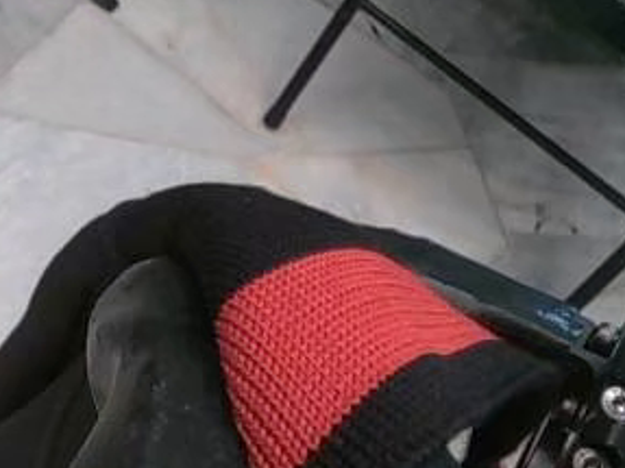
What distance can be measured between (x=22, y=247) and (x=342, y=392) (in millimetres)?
915

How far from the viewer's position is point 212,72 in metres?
1.121

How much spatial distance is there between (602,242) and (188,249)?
1125 millimetres

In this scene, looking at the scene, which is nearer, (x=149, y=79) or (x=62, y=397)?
(x=62, y=397)

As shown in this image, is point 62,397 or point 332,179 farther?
point 332,179

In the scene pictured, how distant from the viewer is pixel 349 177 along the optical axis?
1.094 metres

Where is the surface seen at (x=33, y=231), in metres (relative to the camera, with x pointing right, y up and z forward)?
(-0.306, 0.002, 0.935)

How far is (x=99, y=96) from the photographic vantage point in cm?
105.2

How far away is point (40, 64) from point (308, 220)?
1.043 meters

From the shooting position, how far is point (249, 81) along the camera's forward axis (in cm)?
112.9

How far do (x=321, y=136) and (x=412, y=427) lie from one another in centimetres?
106.3

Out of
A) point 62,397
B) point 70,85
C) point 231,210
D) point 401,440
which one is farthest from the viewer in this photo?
point 70,85

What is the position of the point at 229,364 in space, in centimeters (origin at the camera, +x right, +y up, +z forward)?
(-0.6, -1.0, 6.8)

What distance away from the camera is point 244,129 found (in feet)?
3.572

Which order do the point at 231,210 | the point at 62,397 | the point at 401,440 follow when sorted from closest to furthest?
the point at 401,440
the point at 231,210
the point at 62,397

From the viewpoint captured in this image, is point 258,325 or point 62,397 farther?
point 62,397

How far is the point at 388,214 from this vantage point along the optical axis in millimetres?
1082

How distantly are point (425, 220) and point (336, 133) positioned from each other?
0.513 ft

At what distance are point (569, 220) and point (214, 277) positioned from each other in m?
1.124

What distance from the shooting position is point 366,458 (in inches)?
2.37

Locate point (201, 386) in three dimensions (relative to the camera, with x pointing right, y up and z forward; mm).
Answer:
(-9, -12, 67)

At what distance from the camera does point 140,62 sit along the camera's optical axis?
1098 millimetres

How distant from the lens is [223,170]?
104.8cm
